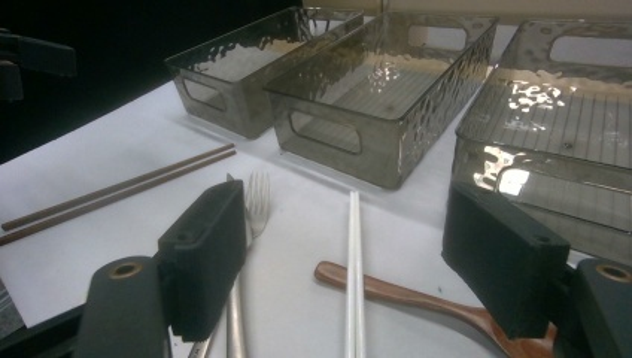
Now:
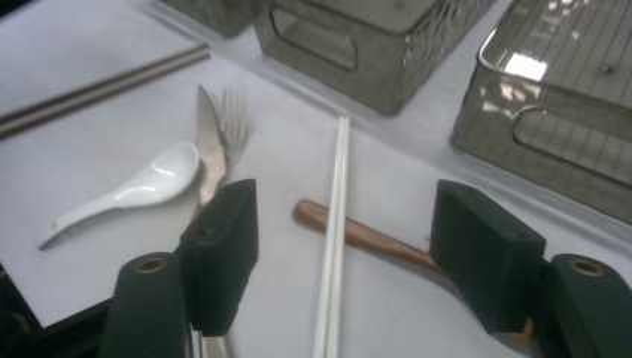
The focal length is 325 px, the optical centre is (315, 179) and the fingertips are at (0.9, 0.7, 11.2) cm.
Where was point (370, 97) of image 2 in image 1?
[374, 176]
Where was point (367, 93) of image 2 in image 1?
[371, 172]
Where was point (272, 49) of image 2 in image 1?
[288, 145]
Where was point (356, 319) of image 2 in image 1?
out of view
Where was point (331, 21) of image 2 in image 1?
[340, 117]
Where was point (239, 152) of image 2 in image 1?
[262, 226]
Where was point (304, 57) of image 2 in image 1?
[317, 147]
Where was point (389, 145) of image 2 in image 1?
[396, 213]
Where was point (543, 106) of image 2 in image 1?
[521, 167]
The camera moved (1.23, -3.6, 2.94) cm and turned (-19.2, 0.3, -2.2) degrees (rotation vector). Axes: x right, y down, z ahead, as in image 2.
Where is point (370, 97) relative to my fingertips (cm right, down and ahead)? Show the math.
Match in image 1: (374, 176)
Lens distortion: small
Corrected for the turn = (374, 176) rotated by (19.2, -0.3, 2.2) degrees = (378, 65)
Disparity in y = 65 − 97 = -32 px
Pixels from centre = 65 − 179 = -114 px
Depth = (focal length × move down − pixels from centre × move ahead) ÷ disparity = (325 × (-3.6) − (-114) × 2.94) ÷ (-32) = (-1170 − (-335.16)) ÷ (-32) = -834.84 ÷ (-32) = 26.1 cm
Right of the camera = (x − centre x) × depth ÷ focal length = (370 − 315) × 26.1 ÷ 325 = 4.4 cm
Down from the camera = (y − centre y) × depth ÷ focal length = (97 − 179) × 26.1 ÷ 325 = -6.6 cm
Offset = (right, down, depth) − fingertips = (4.4, -6.6, 26.1) − (0.9, 0.7, 11.2) = (3.5, -7.3, 14.9) cm
Between the fingers? no
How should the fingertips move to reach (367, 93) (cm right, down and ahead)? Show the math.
Match in image 1: (371, 172)
Lens distortion: small
Corrected for the turn = (371, 172) rotated by (19.2, -0.3, 2.2) degrees = (375, 60)
Disparity in y = 60 − 93 = -33 px
Pixels from centre = 60 − 179 = -119 px
Depth = (focal length × move down − pixels from centre × move ahead) ÷ disparity = (325 × (-3.6) − (-119) × 2.94) ÷ (-33) = (-1170 − (-349.86)) ÷ (-33) = -820.14 ÷ (-33) = 24.9 cm
Right of the camera = (x − centre x) × depth ÷ focal length = (367 − 315) × 24.9 ÷ 325 = 4.0 cm
Down from the camera = (y − centre y) × depth ÷ focal length = (93 − 179) × 24.9 ÷ 325 = -6.6 cm
Offset = (right, down, depth) − fingertips = (4.0, -6.6, 24.9) − (0.9, 0.7, 11.2) = (3.1, -7.3, 13.7) cm
Between the fingers? no
